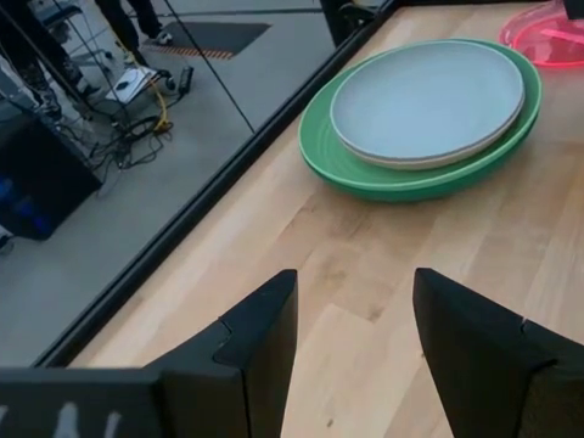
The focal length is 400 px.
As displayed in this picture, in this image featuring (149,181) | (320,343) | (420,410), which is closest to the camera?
(420,410)

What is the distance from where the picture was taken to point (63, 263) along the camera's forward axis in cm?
210.0

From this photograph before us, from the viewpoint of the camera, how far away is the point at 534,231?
324mm

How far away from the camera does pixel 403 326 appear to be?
31.1cm

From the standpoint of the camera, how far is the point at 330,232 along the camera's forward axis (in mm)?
404

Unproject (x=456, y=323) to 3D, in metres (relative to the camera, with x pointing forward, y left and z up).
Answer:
(0.077, -0.033, -0.021)

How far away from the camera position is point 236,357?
61 mm

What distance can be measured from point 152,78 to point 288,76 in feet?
3.398

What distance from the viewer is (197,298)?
40.8 cm

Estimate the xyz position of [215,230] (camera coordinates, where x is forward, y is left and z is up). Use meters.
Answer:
(0.467, 0.088, -0.014)

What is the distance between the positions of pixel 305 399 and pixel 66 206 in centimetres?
248.5

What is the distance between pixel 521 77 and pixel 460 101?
0.060m

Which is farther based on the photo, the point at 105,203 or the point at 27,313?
the point at 105,203

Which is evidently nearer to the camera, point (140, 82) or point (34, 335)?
point (34, 335)

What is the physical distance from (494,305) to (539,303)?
0.257 m

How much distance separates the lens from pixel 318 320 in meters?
0.343

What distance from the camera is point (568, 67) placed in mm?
445

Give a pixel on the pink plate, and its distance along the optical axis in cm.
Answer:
[563,35], 47.9 cm
